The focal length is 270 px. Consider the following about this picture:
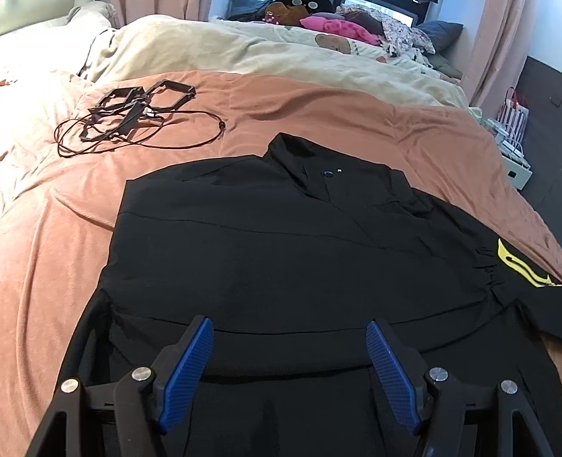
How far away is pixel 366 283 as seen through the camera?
272 mm

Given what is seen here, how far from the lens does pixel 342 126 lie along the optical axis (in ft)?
1.947

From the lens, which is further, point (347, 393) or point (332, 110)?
point (332, 110)

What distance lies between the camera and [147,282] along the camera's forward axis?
222 millimetres

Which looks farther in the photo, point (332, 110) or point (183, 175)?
point (332, 110)

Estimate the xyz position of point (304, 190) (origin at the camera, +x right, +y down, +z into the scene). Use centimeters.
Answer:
(3.3, -5.2, 36.6)

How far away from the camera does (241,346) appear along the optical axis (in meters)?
0.205

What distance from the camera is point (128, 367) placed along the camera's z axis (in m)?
0.172

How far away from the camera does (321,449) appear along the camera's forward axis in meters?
0.147

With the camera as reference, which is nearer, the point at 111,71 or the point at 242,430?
the point at 242,430

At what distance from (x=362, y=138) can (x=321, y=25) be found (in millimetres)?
1203

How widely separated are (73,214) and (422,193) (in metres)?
0.565

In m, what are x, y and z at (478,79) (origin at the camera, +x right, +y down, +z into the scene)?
(1.179, -0.950, 1.098)

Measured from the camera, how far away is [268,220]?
319 mm

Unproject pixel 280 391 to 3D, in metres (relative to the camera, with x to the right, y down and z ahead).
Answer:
(-0.001, 0.127, 0.181)

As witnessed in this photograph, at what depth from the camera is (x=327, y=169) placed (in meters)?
0.430

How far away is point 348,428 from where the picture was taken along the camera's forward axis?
0.162 m

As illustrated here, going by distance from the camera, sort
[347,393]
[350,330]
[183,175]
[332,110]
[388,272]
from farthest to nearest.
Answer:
[332,110] → [183,175] → [388,272] → [350,330] → [347,393]

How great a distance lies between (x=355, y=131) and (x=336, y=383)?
557mm

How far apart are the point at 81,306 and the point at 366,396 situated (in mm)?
290

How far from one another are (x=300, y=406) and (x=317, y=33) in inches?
63.49

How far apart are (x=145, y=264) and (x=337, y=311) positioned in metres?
0.194

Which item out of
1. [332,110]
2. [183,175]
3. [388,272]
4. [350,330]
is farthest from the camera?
[332,110]
